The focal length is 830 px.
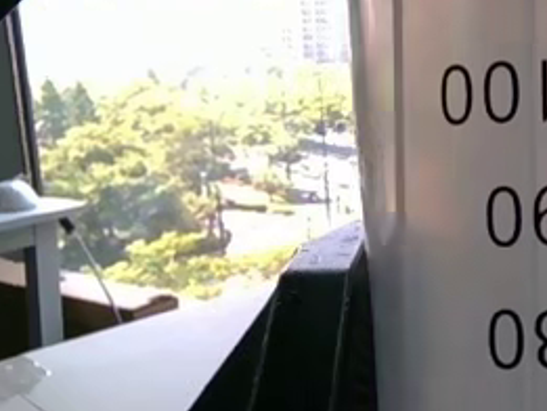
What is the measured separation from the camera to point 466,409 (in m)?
0.072

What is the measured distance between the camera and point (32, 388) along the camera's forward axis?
55.8cm

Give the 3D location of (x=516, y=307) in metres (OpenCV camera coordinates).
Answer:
(0.021, 0.009, 0.069)

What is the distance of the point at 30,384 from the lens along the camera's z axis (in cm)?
56.7

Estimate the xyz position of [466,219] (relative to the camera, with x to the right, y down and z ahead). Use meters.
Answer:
(0.017, 0.001, 0.069)

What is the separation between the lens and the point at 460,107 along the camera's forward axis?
6.9cm

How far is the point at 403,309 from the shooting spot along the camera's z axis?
2.95 inches

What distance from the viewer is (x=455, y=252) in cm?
7.0

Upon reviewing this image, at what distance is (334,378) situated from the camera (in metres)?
0.068

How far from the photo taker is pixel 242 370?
0.235 feet

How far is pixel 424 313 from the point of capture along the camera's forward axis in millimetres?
73

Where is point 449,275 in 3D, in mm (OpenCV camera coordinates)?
(15, 6, 71)
